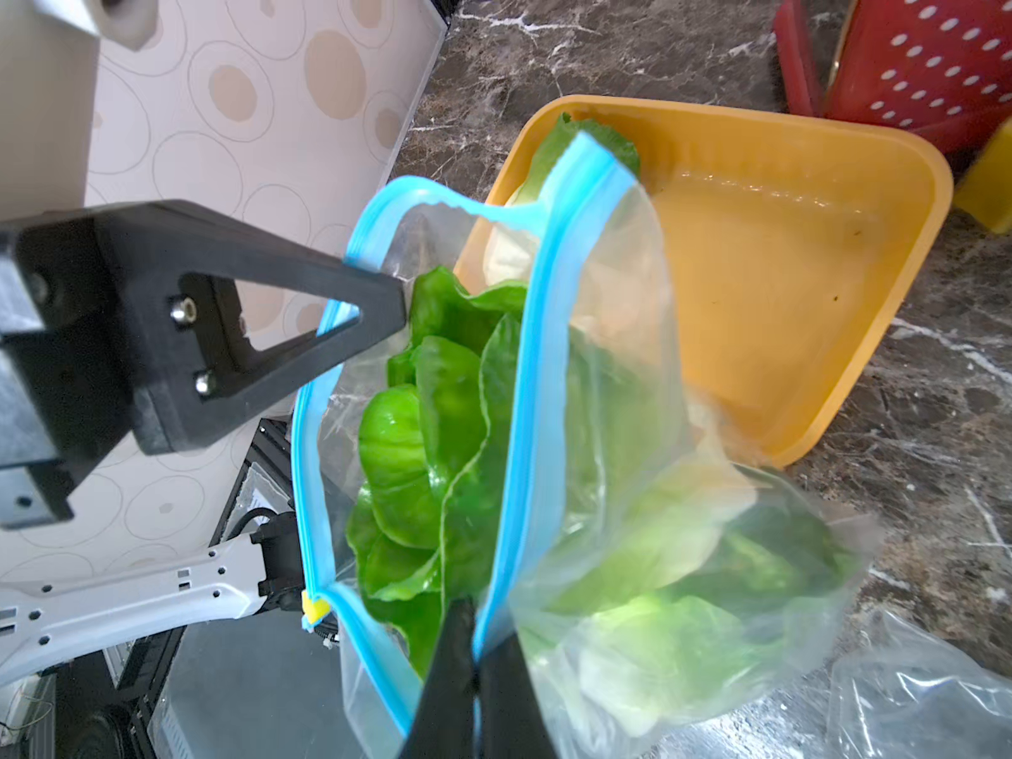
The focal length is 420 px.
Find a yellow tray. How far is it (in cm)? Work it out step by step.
Location: (801, 209)
Endpoints: (627, 98), (884, 333)
Span in pixels = sqrt((884 - 627)**2 + (333 - 98)**2) = 348 px
Actual span ~ 27.6 cm
Distance = focal length * actual span / span in pixels = 420 * 27.6 / 348 = 33.3 cm
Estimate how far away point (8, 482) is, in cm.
9.9
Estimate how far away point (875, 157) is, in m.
0.301
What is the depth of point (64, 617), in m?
0.324
